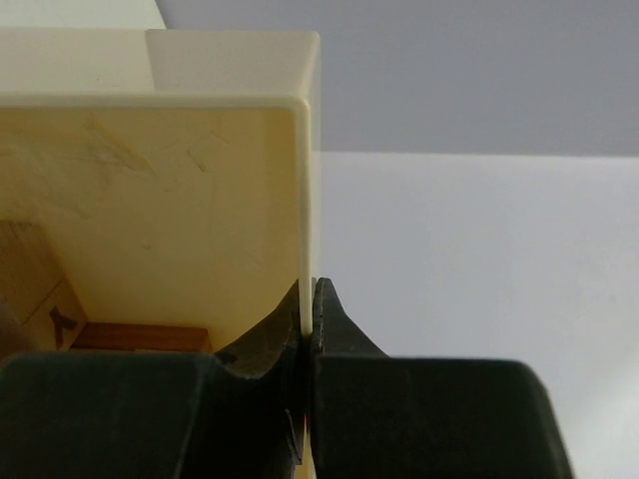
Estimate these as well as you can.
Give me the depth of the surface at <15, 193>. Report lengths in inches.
~6.2 in

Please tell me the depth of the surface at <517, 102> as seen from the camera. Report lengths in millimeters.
~551 mm

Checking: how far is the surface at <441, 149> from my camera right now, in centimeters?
~66.3 cm

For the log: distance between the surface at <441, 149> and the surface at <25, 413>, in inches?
~27.1 in

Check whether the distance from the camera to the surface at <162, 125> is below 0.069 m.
no

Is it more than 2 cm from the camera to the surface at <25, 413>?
yes

